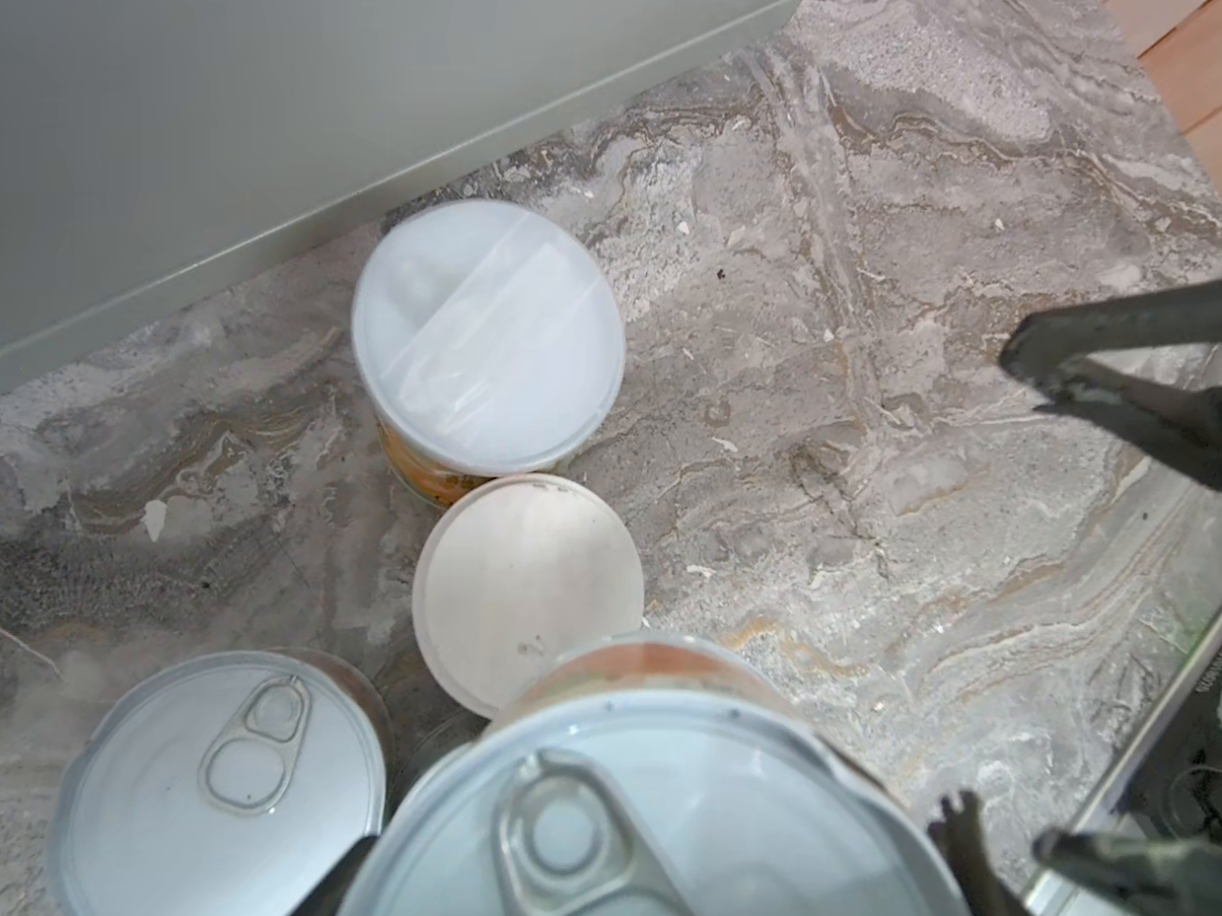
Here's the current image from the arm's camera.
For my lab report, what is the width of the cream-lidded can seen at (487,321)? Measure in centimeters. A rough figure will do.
Just about 7 cm.
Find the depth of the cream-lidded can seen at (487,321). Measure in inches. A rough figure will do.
Its depth is about 7 in.
